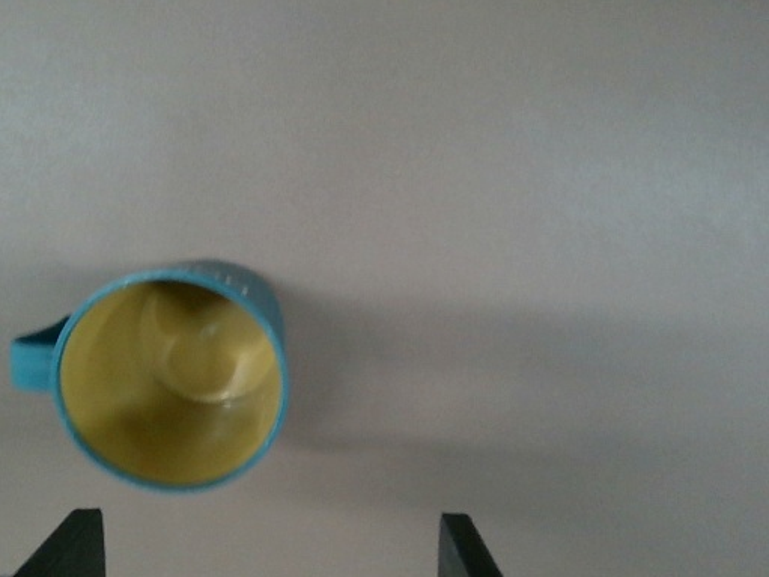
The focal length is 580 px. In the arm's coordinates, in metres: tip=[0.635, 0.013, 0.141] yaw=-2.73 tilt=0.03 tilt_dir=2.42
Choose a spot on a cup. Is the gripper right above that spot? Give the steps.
Cup: at (173, 387)
Going straight down, the gripper lands at: (289, 391)
Gap right in the picture ≈ -0.059 m
Gap up in the picture ≈ 0.004 m
Picture right, in the arm's axes = (cos(yaw), sin(yaw)) = (cos(-2.73), sin(-2.73)) = (-0.916, -0.400)
Picture up, in the arm's axes = (-sin(yaw), cos(yaw)) = (0.400, -0.916)
Move = gap right * picture right + gap up * picture up = -0.059 * (-0.916, -0.400) + 0.004 * (0.400, -0.916) = (0.056, 0.020) m
Goal = tip + move = (0.635, 0.013) + (0.056, 0.020) = (0.691, 0.033) m
Length of the move = sqrt(0.056^2 + 0.020^2) = 0.059 m
Lined up (within 0.02 m)? 0.059 >= 0.02, so no
